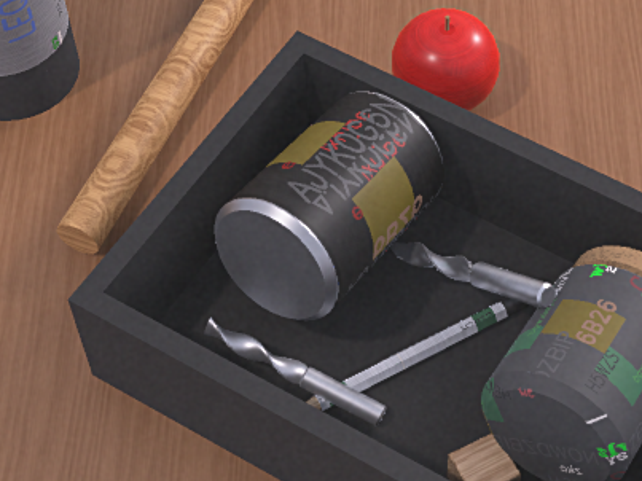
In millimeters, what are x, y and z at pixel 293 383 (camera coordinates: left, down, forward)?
(14, 72, 789)

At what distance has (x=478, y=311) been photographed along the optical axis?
2.693 feet

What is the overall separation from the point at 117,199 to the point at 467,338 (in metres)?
0.206

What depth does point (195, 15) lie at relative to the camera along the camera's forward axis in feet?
3.025

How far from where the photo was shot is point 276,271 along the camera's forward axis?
30.02 inches

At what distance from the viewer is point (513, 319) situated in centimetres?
81.7

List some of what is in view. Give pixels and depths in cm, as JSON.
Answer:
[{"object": "pencil", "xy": [426, 348], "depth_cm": 79.9}, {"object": "hammer", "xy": [222, 11], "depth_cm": 91.7}]

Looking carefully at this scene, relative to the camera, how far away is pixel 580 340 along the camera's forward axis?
2.319ft

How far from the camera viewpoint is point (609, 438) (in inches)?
27.26

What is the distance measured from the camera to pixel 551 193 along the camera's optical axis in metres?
0.797

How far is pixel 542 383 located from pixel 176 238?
212mm

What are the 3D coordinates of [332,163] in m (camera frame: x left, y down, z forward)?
(-0.006, -0.038, 0.763)

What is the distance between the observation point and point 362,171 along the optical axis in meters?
0.765
